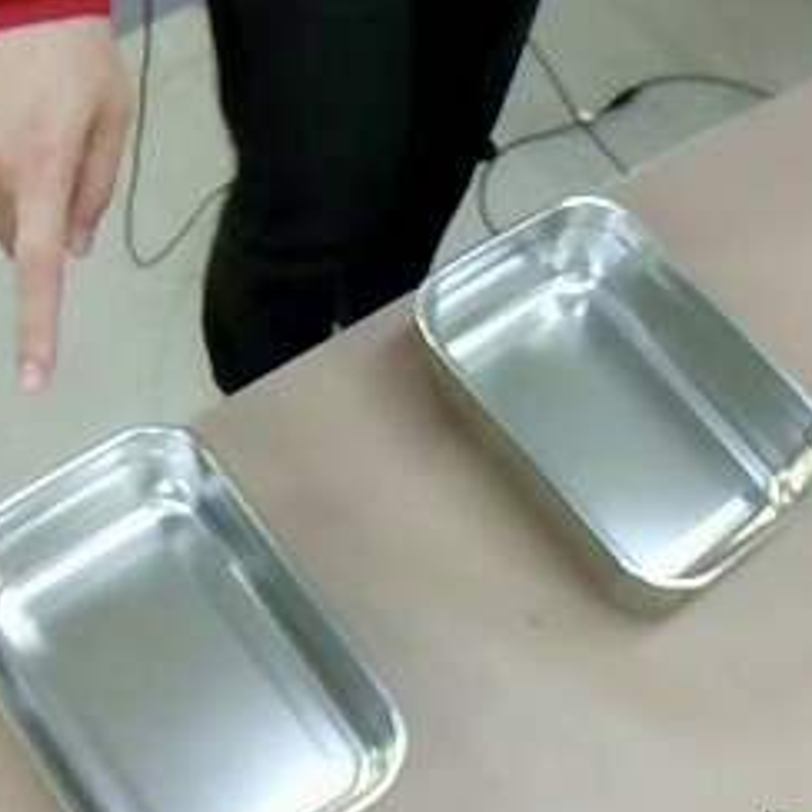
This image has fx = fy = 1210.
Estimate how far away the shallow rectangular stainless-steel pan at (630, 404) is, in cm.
56.5
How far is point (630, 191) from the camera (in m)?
0.63
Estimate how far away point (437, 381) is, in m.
0.55
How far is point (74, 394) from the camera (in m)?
1.60
